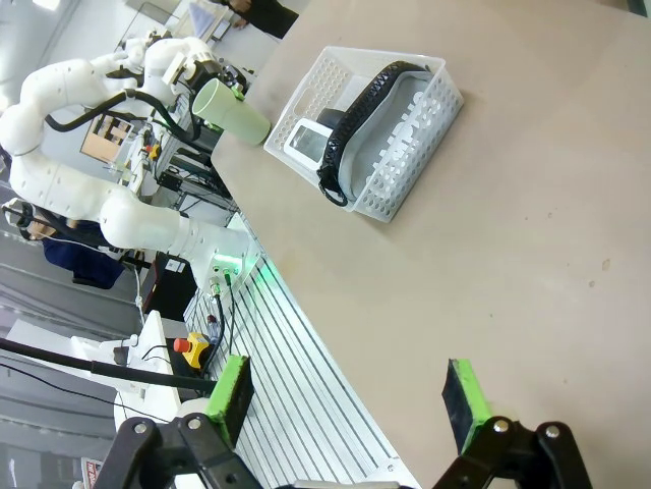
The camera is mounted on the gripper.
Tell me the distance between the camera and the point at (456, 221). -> Approximately 15.8 in
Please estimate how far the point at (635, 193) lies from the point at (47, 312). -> Approximately 153.3 in
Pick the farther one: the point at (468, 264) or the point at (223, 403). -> The point at (468, 264)
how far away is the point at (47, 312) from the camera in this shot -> Approximately 108.2 in
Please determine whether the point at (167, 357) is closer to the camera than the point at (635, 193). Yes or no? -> No
